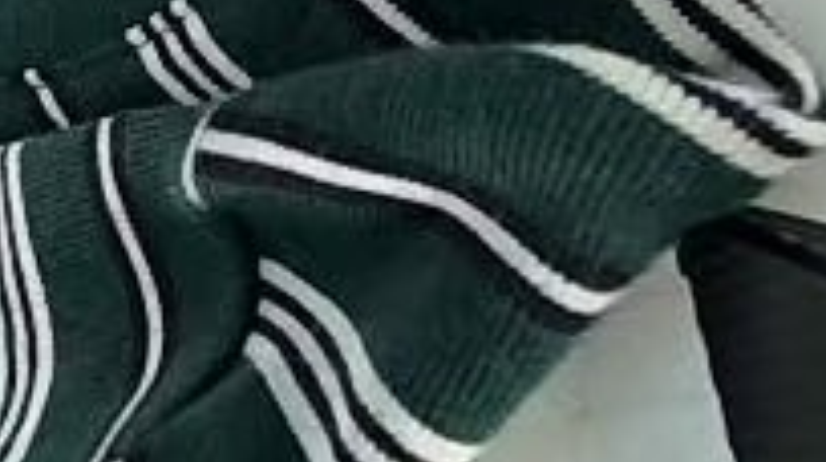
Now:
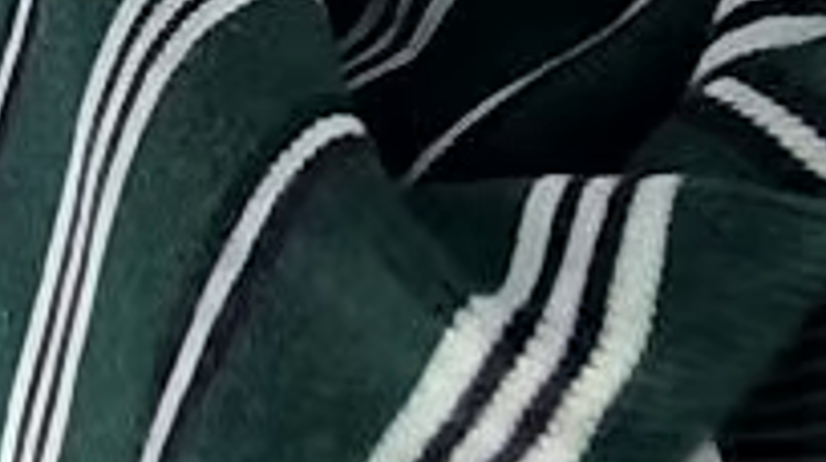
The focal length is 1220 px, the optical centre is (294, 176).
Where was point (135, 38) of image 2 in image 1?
moved
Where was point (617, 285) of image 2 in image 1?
moved
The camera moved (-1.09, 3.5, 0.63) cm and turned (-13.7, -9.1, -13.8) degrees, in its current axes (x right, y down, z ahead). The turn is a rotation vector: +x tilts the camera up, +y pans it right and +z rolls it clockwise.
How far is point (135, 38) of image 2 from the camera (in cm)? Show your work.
In image 1: it moved, so can't triangulate
Estimated depth: about 10.9 cm
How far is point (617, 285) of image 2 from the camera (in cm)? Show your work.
In image 1: it moved, so can't triangulate
Estimated depth: about 7.7 cm
